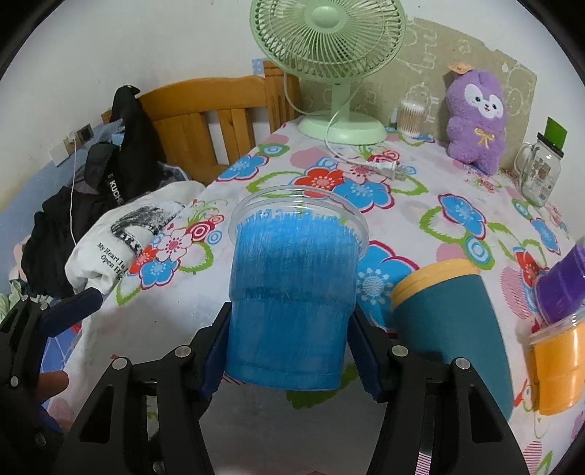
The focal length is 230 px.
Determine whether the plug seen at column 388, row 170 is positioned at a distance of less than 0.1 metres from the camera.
No.
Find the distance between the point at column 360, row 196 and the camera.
241 millimetres.
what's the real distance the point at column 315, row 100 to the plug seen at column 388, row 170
323 millimetres.
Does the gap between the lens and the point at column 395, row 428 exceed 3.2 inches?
No.
